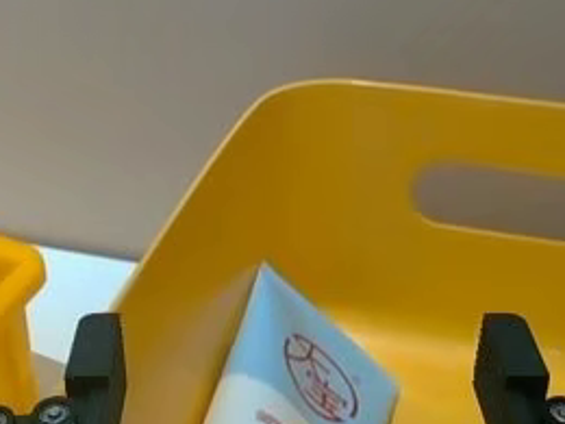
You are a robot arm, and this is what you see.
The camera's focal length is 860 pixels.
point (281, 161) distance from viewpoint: 33.7 cm
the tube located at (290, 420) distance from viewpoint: 28.7 cm
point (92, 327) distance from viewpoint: 16.1 cm
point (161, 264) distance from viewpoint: 24.2 cm
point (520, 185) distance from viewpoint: 36.2 cm
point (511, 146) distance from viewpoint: 33.1 cm
